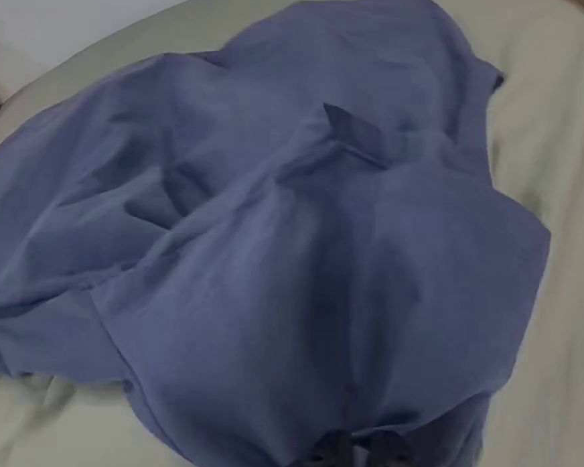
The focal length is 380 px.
Where along the depth axis is point (538, 19), counting from the camera? Roughly is fine. Write numbers in words.
three hundred three millimetres
point (77, 460) or point (530, 378) nearer to camera
point (530, 378)
Give me the direct distance from point (578, 226) to point (77, 460). Roughly is fine. Write numbers in words.
two hundred sixty-nine millimetres
Which lies at the greater depth: point (547, 435) or point (578, 226)?
point (578, 226)
what depth is point (579, 273) at
Roughly is fine. Write numbers in words.
one hundred thirty-two millimetres
Checking: how far is point (503, 402) from point (579, 273)? Roughly is fine. Write numbers in words.
seventy millimetres
